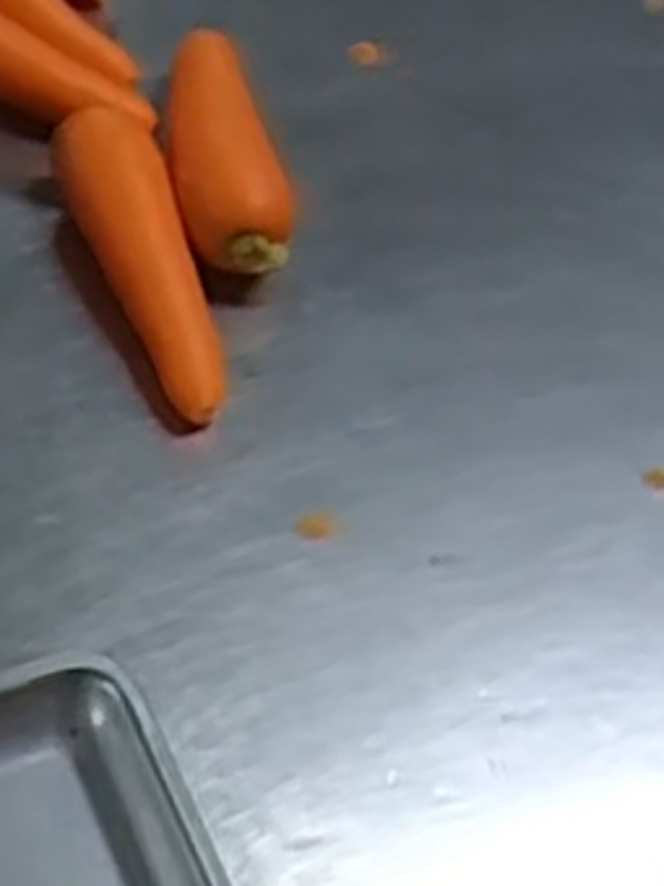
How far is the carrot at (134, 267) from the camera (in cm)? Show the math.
Opposite edges: (90, 107), (197, 427)
Actual size ≈ 13.8 cm
Apparent size = sqrt((197 - 90)^2 + (427 - 107)^2) = 337 px
Focal length ≈ 1630 px
Distance = focal length * actual size / apparent size = 1630 * 13.8 / 337 = 66.7 cm
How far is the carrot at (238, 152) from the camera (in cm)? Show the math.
Opposite edges: (189, 32), (269, 272)
Actual size ≈ 11.0 cm
Apparent size = sqrt((269 - 189)^2 + (272 - 32)^2) = 253 px
Distance = focal length * actual size / apparent size = 1630 * 11.0 / 253 = 70.9 cm
